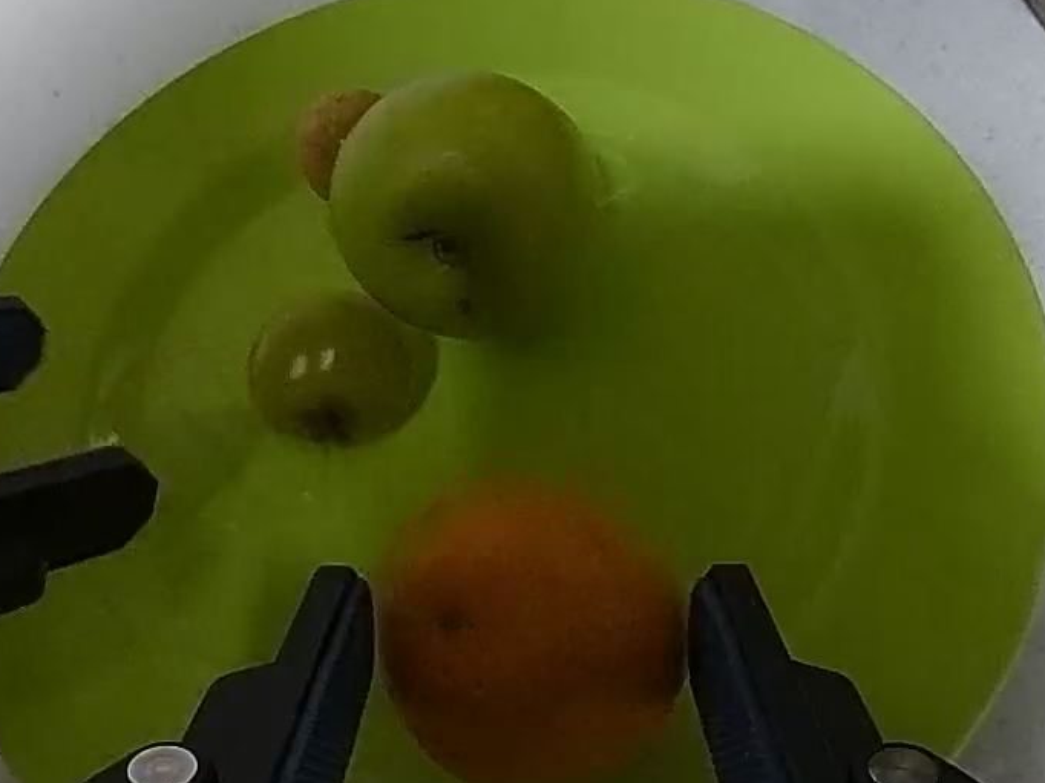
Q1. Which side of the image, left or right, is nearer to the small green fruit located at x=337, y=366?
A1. left

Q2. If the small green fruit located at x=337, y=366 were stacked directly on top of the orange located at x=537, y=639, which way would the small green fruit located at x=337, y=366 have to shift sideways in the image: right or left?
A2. right

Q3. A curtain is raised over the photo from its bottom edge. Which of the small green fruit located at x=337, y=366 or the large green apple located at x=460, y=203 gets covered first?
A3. the small green fruit

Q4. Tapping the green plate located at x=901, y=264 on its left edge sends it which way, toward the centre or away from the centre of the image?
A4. away from the centre

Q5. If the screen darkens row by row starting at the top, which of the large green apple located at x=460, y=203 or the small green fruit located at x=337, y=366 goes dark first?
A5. the large green apple

